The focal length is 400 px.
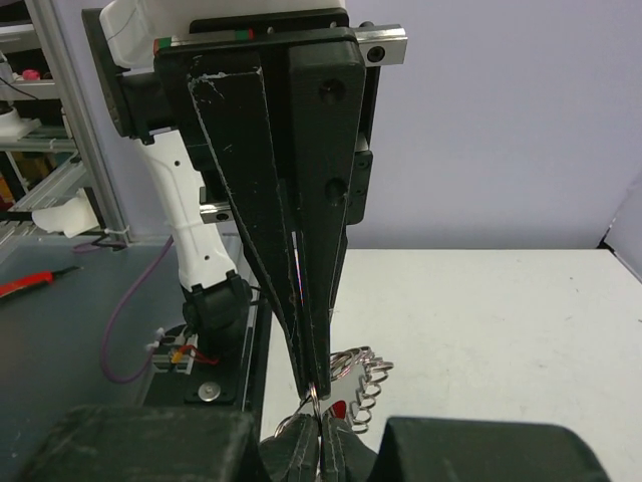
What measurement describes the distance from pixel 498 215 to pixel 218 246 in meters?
0.58

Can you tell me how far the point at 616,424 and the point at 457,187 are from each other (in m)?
0.45

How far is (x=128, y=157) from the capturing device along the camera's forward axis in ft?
2.27

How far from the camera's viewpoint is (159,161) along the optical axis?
17.52 inches

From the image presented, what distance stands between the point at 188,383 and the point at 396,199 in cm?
49.9

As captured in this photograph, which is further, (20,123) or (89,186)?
(20,123)

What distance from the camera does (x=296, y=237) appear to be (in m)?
0.13

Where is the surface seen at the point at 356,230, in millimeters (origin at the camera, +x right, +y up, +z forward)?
(79, 19, 827)

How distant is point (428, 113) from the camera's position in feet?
2.24

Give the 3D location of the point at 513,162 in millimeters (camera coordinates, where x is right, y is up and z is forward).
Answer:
(365, 145, 737)

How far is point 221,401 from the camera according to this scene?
0.51 metres

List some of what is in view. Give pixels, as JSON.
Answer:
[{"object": "coil", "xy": [363, 375]}]

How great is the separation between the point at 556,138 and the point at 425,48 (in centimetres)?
30.0

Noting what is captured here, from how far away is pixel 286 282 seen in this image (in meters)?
0.13

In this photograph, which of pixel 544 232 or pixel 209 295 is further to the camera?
pixel 544 232

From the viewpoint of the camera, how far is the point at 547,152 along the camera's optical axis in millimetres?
724

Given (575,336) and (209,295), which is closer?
(209,295)

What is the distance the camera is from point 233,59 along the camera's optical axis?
0.350ft
